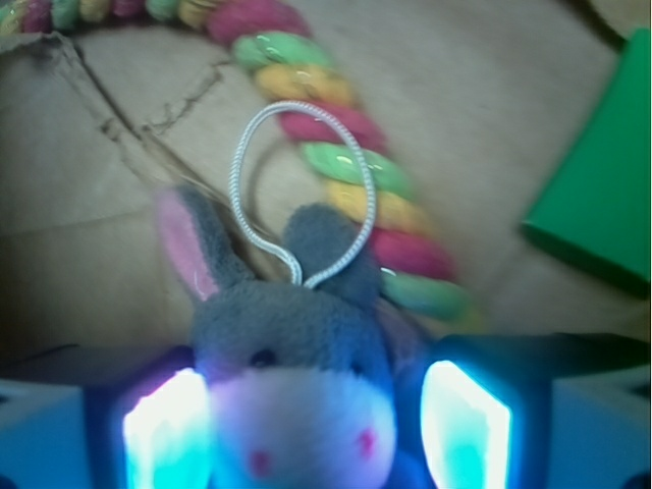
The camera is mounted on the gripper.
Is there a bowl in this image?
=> no
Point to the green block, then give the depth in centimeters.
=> (602, 199), 6.5 centimetres
